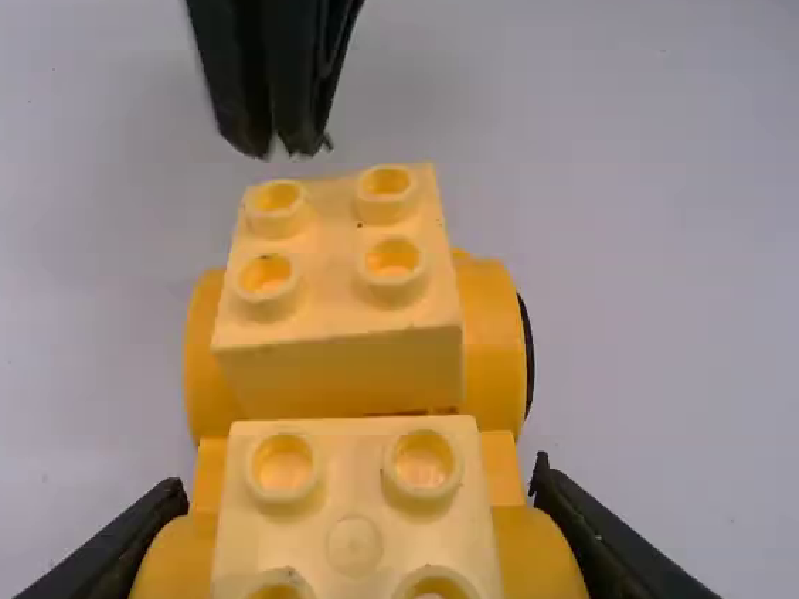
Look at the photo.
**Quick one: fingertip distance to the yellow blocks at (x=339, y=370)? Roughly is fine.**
~0.04 metres.

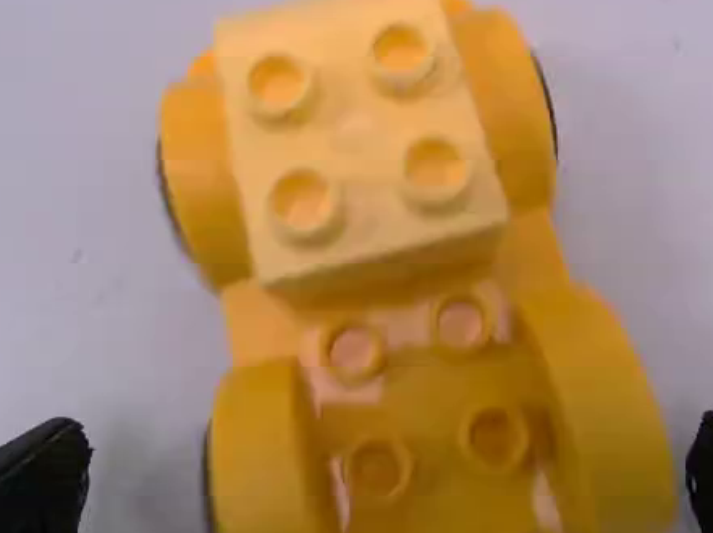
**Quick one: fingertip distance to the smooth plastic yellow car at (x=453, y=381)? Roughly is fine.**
~0.02 metres.

